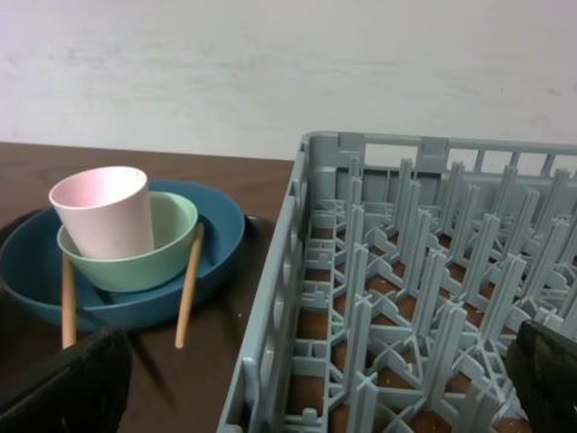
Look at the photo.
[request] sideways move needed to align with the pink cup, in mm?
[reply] I'd say 171mm left.
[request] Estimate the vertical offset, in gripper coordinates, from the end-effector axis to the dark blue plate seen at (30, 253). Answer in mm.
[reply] It's 101mm down in the gripper's frame.
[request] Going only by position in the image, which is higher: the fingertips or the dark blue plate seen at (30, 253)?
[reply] The dark blue plate seen at (30, 253) is higher in the image.
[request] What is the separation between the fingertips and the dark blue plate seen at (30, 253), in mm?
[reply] Approximately 351mm.
